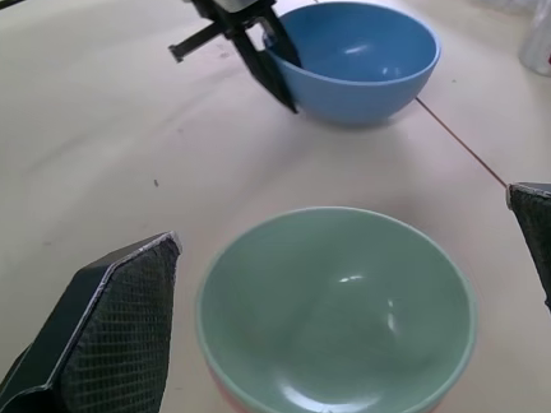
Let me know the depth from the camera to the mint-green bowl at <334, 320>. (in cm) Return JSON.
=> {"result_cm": 26.8}
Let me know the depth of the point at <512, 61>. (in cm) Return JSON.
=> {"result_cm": 45.8}
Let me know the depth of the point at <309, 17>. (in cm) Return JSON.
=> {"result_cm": 41.8}
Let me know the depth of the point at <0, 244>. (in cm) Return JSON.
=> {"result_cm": 32.4}
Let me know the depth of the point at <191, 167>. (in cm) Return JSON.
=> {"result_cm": 36.2}
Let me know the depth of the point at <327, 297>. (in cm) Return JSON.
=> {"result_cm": 27.4}
